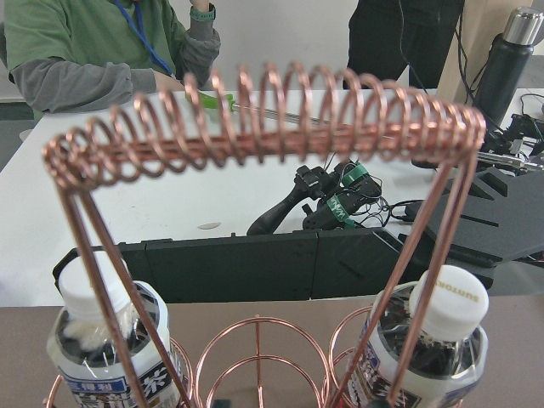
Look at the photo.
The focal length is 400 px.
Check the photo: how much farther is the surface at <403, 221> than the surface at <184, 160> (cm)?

56.0

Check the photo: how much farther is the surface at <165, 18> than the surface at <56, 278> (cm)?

71.9

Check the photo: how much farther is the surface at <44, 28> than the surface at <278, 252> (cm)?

45.1

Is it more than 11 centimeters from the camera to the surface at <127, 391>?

yes

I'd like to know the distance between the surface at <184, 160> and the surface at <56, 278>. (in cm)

41.8

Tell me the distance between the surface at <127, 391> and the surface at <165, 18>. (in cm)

117.4

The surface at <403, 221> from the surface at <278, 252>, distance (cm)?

29.8

